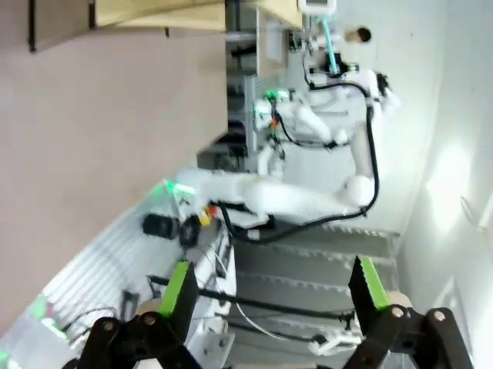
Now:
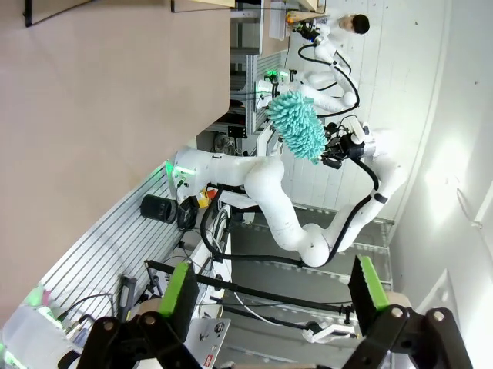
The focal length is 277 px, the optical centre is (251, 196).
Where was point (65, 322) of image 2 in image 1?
[69, 333]
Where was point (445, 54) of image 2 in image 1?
[441, 63]
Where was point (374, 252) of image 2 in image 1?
[381, 264]
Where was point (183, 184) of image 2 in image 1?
[184, 202]
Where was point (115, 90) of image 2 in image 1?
[114, 111]
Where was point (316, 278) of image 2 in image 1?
[322, 293]
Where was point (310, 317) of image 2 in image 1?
[317, 331]
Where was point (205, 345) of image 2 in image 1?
[209, 358]
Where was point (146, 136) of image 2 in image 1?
[145, 154]
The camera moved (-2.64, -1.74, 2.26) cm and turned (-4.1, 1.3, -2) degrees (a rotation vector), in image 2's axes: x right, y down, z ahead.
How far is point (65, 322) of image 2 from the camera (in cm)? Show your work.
In image 1: (69, 333)
Lens distortion: too large to triangulate
Estimated depth ≈ 54.3 cm
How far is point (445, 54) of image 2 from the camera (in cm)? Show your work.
In image 1: (441, 63)
Lens distortion: too large to triangulate
Estimated depth ≈ 241.8 cm
